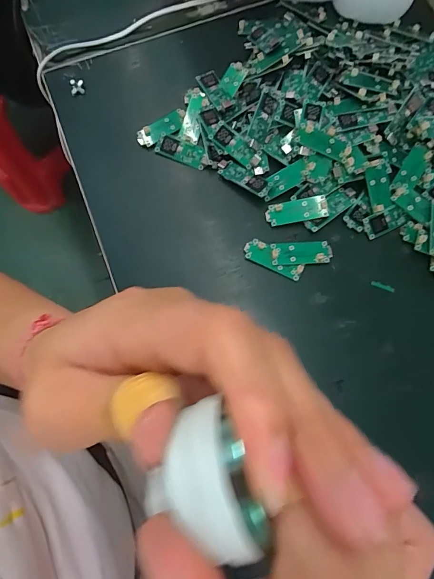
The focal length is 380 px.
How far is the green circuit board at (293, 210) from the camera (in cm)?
32.2
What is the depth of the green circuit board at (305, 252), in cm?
31.6
